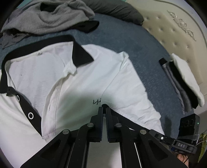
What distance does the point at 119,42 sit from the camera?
28.6 centimetres

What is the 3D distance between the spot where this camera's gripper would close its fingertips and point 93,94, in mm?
34

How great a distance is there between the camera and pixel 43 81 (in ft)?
0.397

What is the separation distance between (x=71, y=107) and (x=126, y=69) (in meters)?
0.153

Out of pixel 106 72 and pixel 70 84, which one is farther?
pixel 106 72

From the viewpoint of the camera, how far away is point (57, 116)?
0.338ft

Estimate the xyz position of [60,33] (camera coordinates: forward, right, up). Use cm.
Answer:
(20.0, -14.9, 19.3)

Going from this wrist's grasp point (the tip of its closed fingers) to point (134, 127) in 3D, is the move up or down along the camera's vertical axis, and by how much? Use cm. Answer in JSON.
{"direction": "down", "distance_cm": 4.2}

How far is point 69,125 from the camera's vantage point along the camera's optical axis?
10.6cm

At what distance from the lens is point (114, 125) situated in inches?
2.98

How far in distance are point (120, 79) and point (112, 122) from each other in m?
0.112

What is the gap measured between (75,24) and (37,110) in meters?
0.311

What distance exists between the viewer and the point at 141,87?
0.623 ft

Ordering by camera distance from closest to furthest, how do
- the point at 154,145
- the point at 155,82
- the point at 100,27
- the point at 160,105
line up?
the point at 154,145
the point at 160,105
the point at 155,82
the point at 100,27

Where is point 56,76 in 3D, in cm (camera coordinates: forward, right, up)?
(13.4, -9.0, 2.3)

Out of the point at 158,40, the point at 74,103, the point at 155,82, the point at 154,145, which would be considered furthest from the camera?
the point at 158,40

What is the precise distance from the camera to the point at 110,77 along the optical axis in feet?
0.556

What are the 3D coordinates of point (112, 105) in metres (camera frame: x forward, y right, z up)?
(0.144, 0.017, -0.031)

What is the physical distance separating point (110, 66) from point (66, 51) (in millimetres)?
114

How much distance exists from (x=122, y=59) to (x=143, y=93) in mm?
103

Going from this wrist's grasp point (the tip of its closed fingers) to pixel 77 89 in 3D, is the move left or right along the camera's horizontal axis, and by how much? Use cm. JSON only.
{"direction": "left", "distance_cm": 4.5}

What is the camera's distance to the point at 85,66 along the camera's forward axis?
0.161m

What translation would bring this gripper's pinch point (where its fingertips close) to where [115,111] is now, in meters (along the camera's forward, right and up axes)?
(0.003, 0.021, -0.006)

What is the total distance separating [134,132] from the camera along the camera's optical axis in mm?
69

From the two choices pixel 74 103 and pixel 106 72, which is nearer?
pixel 74 103

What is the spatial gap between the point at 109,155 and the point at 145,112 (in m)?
0.127

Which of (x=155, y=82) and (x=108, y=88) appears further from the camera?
(x=155, y=82)
